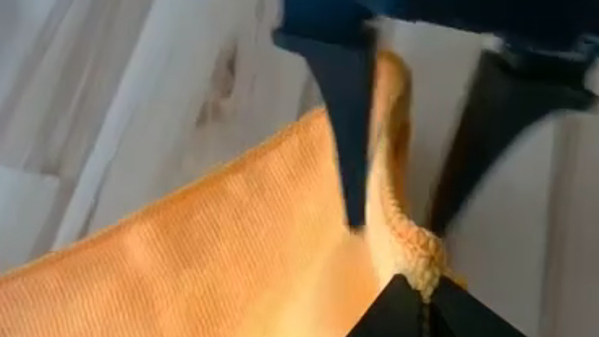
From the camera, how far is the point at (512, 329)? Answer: 7 centimeters
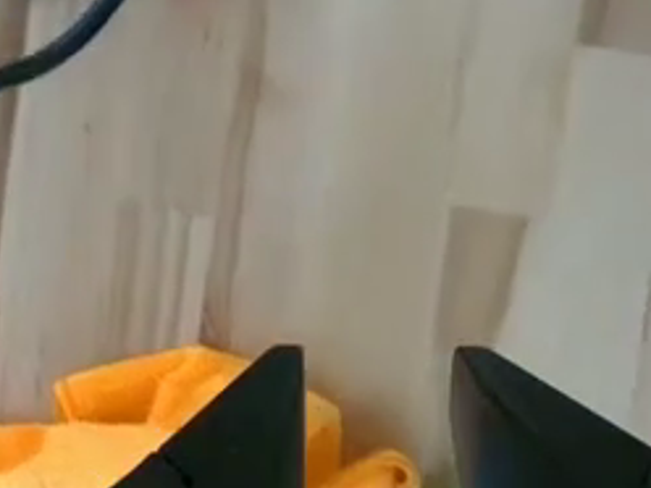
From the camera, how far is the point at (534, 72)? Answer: 34 centimeters
